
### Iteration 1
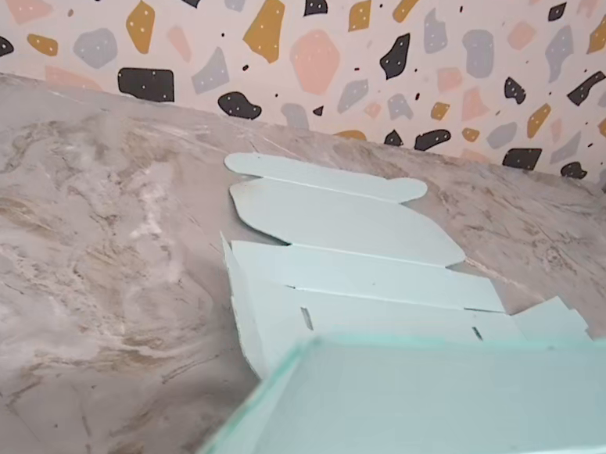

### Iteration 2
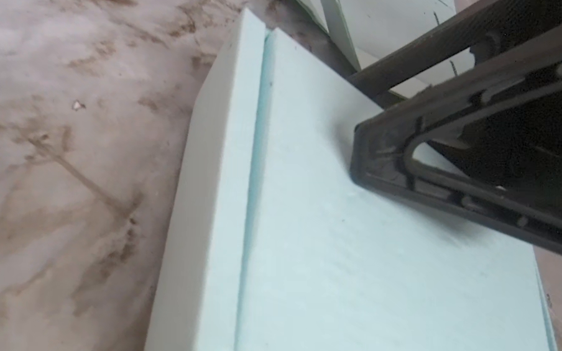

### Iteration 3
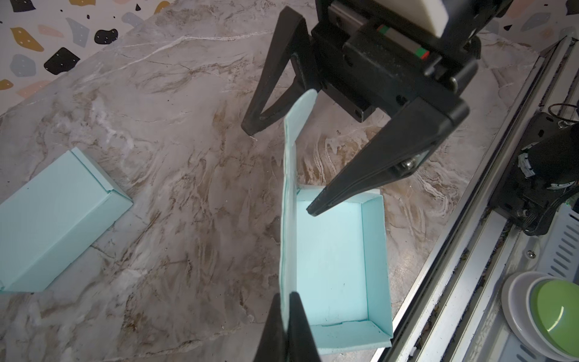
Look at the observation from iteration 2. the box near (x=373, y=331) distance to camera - 10.5 cm
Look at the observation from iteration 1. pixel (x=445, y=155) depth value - 69.0 cm
